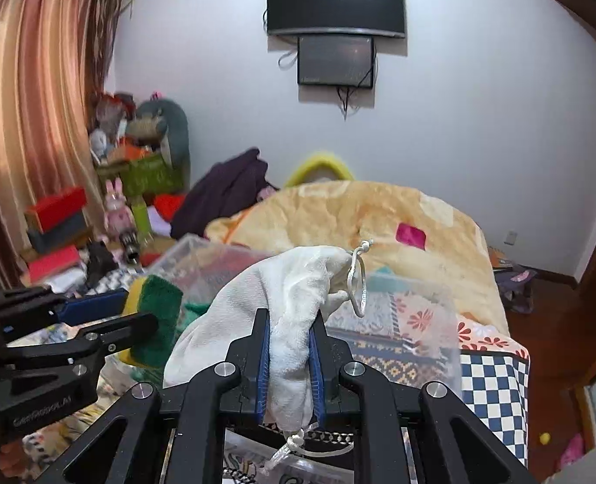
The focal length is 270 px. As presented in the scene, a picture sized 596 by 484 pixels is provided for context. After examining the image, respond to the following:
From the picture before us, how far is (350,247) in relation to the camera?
0.651m

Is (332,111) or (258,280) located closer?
(258,280)

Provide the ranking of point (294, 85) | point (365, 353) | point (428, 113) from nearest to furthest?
point (365, 353), point (428, 113), point (294, 85)

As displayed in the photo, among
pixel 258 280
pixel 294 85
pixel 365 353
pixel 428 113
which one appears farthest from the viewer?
pixel 294 85

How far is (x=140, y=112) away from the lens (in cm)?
147.6

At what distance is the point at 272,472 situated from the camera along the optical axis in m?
0.136

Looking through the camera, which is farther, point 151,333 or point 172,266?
point 172,266

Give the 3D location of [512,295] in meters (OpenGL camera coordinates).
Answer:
(1.167, -0.270, -1.088)

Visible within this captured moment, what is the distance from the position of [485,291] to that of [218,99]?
5.474 ft

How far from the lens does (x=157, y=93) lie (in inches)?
59.29

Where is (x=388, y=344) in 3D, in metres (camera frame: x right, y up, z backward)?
(0.088, -0.098, -0.237)

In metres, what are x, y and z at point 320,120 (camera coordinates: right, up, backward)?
(0.132, 0.684, -1.396)

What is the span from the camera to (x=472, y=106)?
43.50 inches

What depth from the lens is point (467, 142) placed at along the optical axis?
1211 mm

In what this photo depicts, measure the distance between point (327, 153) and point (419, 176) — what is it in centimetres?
54.2

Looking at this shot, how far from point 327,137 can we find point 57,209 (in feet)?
4.586

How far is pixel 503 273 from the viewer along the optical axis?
109.6 cm

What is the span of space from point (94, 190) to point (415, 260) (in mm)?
1814

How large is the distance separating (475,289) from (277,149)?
1330 millimetres

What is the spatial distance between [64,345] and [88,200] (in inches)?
71.14

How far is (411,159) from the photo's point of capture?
1.365m

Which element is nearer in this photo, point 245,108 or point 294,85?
point 294,85

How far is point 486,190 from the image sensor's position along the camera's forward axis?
4.259 ft
